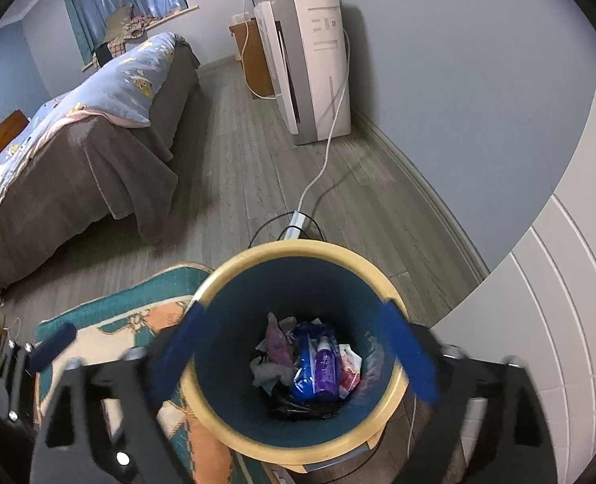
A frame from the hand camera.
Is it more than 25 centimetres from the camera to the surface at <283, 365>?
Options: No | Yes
Yes
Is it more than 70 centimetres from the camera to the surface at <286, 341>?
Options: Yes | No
No
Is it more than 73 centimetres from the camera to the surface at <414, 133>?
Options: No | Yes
No
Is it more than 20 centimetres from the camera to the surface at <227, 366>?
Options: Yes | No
Yes
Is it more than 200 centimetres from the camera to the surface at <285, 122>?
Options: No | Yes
No
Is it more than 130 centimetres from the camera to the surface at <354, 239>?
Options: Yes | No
No
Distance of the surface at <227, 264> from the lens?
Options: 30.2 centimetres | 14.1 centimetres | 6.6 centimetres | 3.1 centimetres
30.2 centimetres
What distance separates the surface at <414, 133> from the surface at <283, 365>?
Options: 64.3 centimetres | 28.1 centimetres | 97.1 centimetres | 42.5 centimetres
64.3 centimetres
